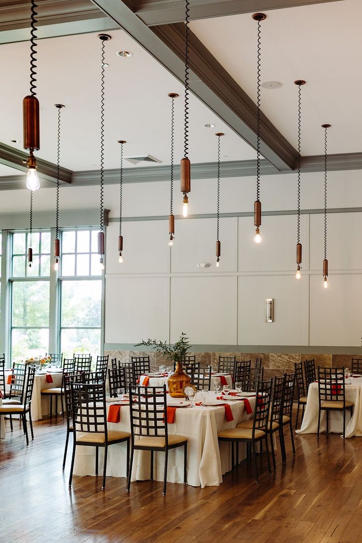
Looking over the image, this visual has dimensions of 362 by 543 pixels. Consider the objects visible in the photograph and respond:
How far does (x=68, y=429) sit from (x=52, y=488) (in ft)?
2.19

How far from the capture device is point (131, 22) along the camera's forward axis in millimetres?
5832

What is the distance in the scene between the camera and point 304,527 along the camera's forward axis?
16.7ft

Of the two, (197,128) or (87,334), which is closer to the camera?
(197,128)

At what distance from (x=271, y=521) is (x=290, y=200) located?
788 centimetres

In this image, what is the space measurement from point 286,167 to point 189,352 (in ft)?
13.6

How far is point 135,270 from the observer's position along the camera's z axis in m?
13.1

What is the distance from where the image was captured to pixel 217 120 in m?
9.49

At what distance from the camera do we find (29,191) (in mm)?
13781

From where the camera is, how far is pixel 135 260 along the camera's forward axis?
13.2 m

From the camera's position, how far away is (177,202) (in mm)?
13016

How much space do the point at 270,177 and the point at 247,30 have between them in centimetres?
612

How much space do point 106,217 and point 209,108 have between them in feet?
18.3

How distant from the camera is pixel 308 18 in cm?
605

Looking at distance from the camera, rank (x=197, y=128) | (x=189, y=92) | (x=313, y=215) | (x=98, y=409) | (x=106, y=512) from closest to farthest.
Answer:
(x=106, y=512)
(x=98, y=409)
(x=189, y=92)
(x=197, y=128)
(x=313, y=215)

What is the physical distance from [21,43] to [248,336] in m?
7.44

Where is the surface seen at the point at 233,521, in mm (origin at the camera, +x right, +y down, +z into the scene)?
(457, 2155, 5285)

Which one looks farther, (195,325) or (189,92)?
(195,325)

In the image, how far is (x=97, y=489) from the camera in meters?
6.31

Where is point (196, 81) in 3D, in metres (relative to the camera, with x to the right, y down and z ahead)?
(0.19, -2.25, 7.26)

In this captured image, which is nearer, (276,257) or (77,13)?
(77,13)

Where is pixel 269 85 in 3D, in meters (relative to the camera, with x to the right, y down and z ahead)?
(1.15, -2.42, 7.96)

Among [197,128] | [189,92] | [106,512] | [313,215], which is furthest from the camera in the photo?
[313,215]
